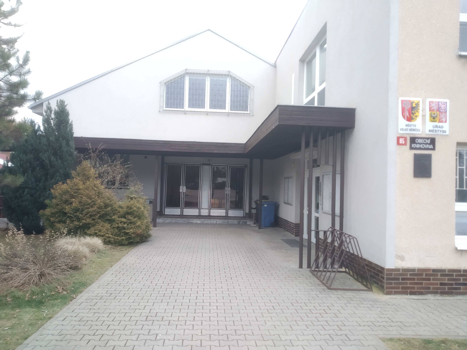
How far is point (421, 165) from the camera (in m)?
5.849
